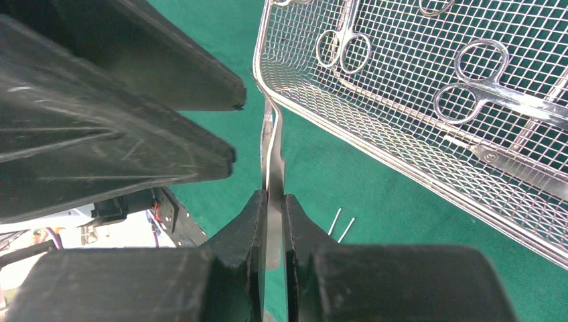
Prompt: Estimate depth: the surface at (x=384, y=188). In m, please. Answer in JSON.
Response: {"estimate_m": 0.242}

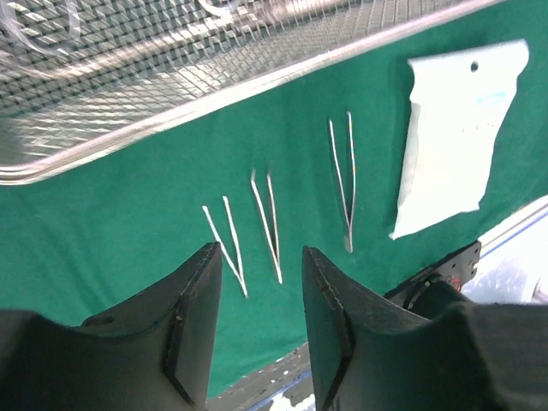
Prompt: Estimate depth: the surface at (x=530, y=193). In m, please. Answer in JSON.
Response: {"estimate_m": 0.483}

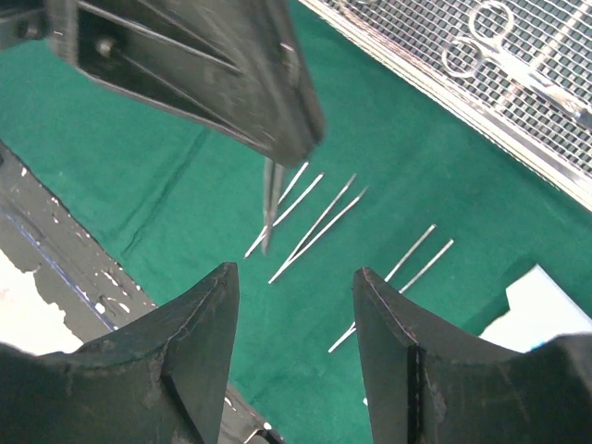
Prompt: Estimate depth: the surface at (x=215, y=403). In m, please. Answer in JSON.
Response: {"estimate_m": 0.108}

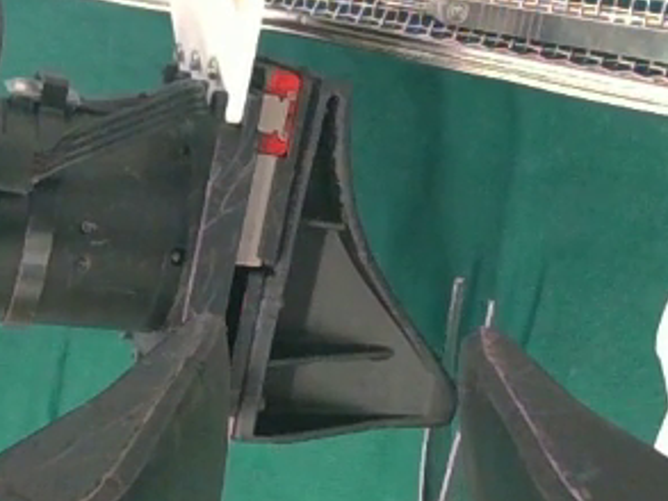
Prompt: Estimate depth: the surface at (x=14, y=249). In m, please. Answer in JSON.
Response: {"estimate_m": 0.231}

